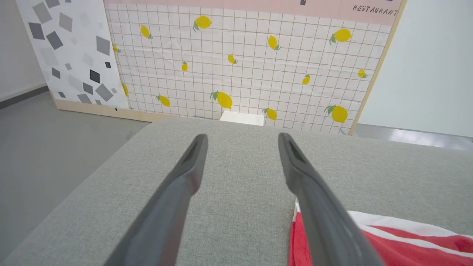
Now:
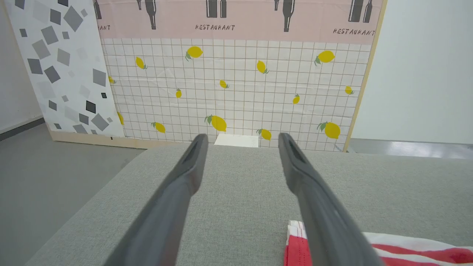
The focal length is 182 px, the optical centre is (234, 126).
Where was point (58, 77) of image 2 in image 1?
[61, 44]
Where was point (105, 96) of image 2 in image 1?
[109, 66]
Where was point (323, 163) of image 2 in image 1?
[332, 146]
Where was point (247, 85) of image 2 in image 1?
[256, 61]
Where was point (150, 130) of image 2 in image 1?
[154, 103]
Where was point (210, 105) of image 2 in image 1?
[217, 80]
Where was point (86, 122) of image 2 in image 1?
[90, 92]
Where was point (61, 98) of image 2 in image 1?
[64, 65]
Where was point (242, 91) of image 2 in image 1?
[251, 67]
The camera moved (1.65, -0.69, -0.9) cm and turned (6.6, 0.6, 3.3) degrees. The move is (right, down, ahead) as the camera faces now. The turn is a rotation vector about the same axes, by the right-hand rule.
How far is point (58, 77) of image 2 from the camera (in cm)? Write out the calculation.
In image 1: (61, 44)
Lens distortion: too large to triangulate
Depth by eye ≈ 95.5 cm
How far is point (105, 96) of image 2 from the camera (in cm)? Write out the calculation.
In image 1: (109, 66)
Lens distortion: small
Without the rotation = (109, 66) rotated by (-6.6, -0.6, -3.3) degrees = (107, 95)
Parallax in x = 107 − 105 = 2 px, too small to triangulate
Depth by eye ≈ 98.0 cm
